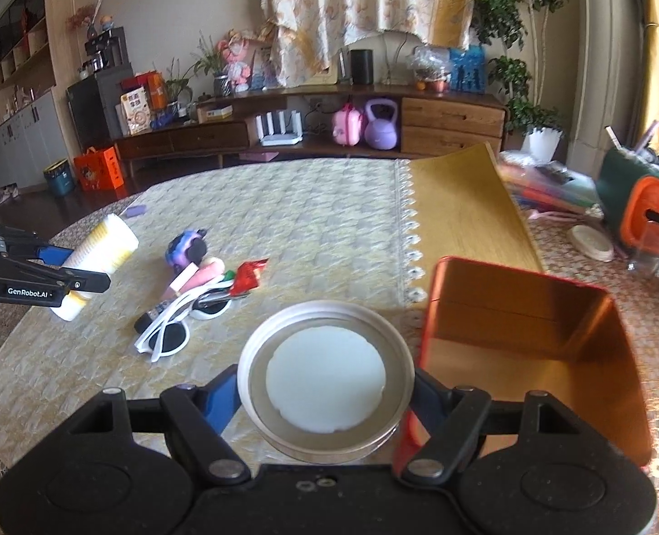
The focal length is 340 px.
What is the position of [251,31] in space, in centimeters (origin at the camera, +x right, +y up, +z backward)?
(-46.0, 143.5, -164.5)

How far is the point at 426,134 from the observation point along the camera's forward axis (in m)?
1.519

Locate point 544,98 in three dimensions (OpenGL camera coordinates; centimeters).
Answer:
(108.9, 88.8, -131.6)

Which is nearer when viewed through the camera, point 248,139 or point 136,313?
point 136,313

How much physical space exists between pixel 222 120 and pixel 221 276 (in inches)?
68.54

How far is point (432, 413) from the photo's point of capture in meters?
0.099

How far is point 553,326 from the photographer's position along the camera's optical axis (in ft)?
0.918

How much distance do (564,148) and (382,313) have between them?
1.748m

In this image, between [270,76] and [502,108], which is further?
[270,76]

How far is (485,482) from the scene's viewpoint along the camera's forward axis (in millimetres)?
47

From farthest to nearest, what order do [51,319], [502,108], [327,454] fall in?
[502,108]
[51,319]
[327,454]

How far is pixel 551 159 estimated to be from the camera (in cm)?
141.3

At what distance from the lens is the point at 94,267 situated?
25.0cm

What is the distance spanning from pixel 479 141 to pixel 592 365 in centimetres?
147.2

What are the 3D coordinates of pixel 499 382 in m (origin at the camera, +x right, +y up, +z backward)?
(0.150, -0.098, -0.257)

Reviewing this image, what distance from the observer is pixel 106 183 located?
207.7cm

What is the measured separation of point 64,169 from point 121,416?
3267 millimetres

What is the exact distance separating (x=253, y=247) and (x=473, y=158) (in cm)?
42.1

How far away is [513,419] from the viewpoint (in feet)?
0.250

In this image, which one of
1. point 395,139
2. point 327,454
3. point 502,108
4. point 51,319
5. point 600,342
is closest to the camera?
point 327,454

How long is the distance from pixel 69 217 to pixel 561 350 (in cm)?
262.3

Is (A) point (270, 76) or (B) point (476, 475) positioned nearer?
(B) point (476, 475)

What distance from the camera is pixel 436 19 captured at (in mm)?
1324
